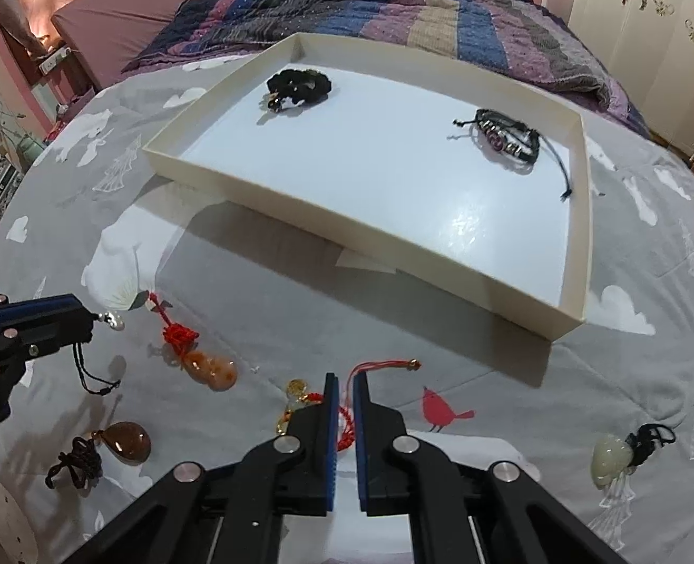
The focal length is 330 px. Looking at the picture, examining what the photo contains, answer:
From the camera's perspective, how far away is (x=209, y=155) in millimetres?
247

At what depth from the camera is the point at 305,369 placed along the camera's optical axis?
16.6 centimetres

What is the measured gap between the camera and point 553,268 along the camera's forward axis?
0.19 meters

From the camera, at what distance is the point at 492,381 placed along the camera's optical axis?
0.522 feet

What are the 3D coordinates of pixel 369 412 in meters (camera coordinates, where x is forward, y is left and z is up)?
(0.086, -0.006, -0.037)

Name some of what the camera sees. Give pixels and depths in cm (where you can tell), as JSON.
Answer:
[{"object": "pale jade pendant", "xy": [612, 456]}, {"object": "silver-bead pendant", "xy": [115, 320]}, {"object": "amber pendant", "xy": [127, 440], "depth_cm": 14.0}]

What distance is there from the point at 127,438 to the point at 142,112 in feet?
1.20

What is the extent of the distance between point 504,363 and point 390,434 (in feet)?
0.38

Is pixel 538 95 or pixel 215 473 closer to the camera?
pixel 215 473

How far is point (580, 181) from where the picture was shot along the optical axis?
201 mm

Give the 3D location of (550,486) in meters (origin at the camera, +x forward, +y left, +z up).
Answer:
(0.128, -0.115, -0.113)

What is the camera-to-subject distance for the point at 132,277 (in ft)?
0.64

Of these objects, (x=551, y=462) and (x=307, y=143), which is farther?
(x=307, y=143)

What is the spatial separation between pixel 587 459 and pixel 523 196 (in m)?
0.19

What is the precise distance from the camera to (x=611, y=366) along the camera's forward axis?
15.6cm

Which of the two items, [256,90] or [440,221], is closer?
[440,221]

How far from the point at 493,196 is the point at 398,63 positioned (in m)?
0.19

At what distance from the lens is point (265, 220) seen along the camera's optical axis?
211 mm
